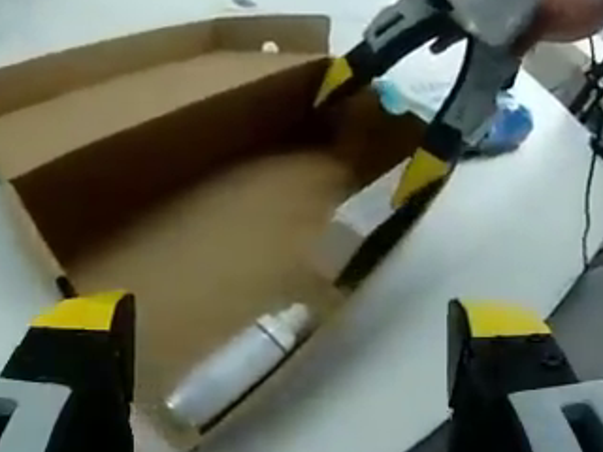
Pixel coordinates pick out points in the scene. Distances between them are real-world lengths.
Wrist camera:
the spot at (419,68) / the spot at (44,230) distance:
585 mm
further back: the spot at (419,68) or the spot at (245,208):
the spot at (419,68)
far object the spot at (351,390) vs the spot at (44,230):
the spot at (351,390)
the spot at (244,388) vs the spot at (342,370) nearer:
the spot at (244,388)
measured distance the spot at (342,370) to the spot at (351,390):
17 mm
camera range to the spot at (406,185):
260 mm
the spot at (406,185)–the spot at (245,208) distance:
129 mm
